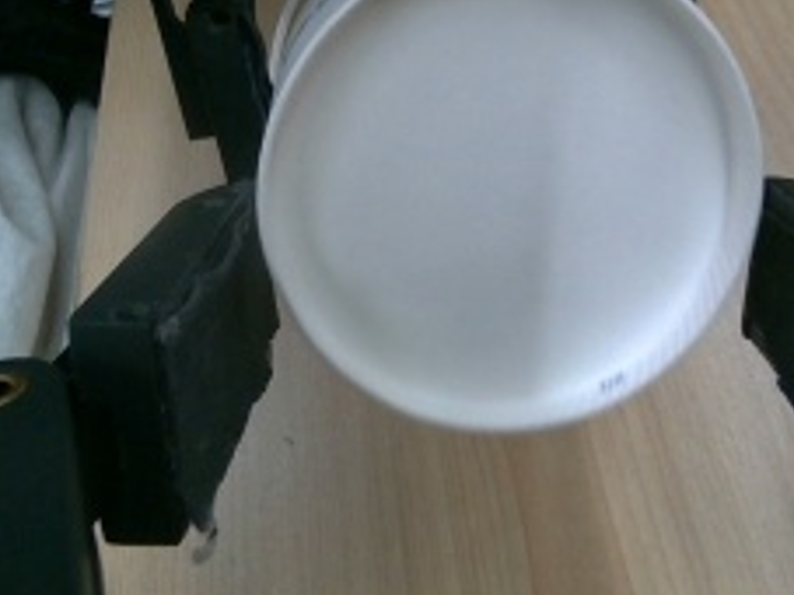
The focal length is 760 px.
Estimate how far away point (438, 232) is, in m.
0.09
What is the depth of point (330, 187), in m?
0.08
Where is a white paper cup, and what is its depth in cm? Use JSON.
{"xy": [508, 187], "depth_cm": 8.4}
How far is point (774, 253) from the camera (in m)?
0.09
